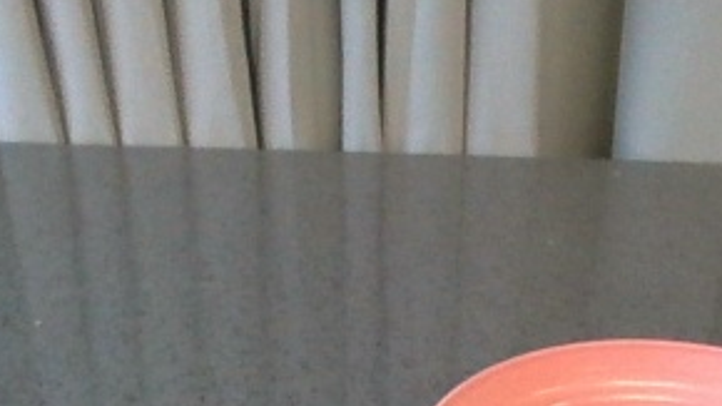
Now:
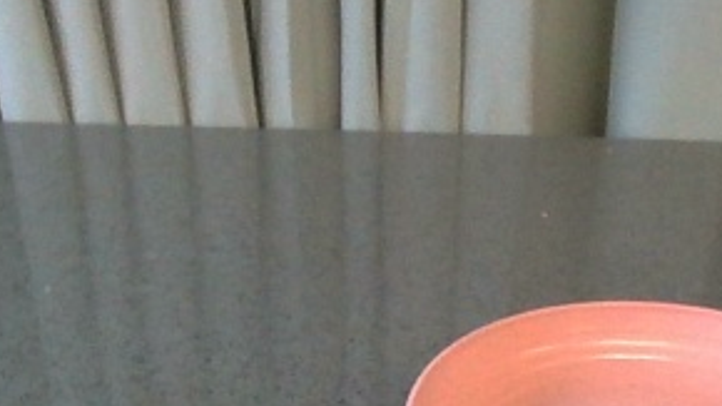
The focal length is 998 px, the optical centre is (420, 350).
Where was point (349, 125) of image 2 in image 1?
[350, 147]
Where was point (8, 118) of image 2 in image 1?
[2, 138]
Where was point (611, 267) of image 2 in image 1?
[619, 299]
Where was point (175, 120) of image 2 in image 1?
[173, 141]
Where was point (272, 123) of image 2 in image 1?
[271, 144]
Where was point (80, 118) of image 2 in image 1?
[76, 138]
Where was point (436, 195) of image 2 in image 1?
[440, 221]
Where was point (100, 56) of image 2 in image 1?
[97, 76]
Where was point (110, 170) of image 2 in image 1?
[106, 194]
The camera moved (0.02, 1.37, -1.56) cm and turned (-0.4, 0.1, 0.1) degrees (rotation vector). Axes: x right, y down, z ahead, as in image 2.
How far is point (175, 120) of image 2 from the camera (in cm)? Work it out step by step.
In image 1: (173, 141)
Lens distortion: small
Without the rotation = (173, 141) rotated by (0.4, -0.1, -0.1) degrees = (170, 134)
Parallax in y = 134 - 120 = 14 px
Pixels from centre = 134 - 350 = -216 px
Depth = (focal length * move down - pixels from centre * move ahead) / parallax = (998 * 1.37 - (-216) * (-1.56)) / 14 = (1367.26 - 336.96) / 14 = 1030.3 / 14 = 73.6 cm
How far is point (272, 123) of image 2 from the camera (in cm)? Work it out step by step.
In image 1: (271, 144)
Lens distortion: small
Without the rotation = (271, 144) rotated by (0.4, -0.1, -0.1) degrees = (269, 137)
Parallax in y = 137 - 123 = 14 px
Pixels from centre = 137 - 350 = -213 px
Depth = (focal length * move down - pixels from centre * move ahead) / parallax = (998 * 1.37 - (-213) * (-1.56)) / 14 = (1367.26 - 332.28) / 14 = 1034.98 / 14 = 73.9 cm
